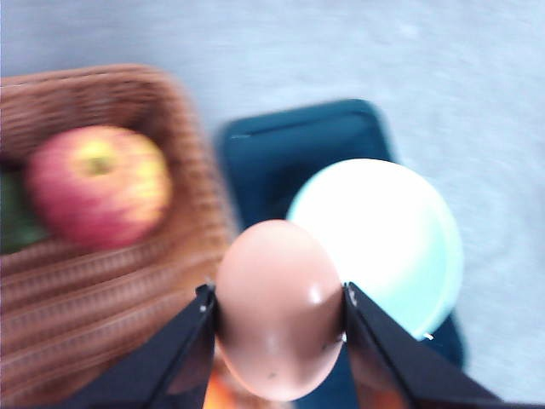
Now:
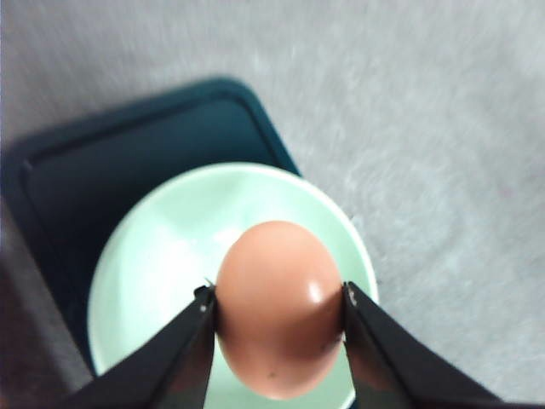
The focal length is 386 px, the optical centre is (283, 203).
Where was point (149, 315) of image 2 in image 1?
hidden
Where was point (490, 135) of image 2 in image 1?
out of view
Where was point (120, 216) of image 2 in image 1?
[286, 182]
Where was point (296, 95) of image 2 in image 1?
[406, 122]
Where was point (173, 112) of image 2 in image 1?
[325, 119]
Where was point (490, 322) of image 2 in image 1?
[524, 318]
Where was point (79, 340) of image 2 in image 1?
hidden
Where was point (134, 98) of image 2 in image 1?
[302, 105]
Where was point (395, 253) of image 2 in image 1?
[461, 250]
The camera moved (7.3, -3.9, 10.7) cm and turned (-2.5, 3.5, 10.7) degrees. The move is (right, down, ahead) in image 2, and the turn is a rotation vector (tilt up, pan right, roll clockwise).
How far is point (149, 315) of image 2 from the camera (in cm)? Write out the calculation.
In image 1: hidden, so can't triangulate
Depth by eye ≈ 20.6 cm
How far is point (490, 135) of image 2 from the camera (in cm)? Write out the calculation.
In image 1: out of view, so can't triangulate
Depth by eye ≈ 35.0 cm
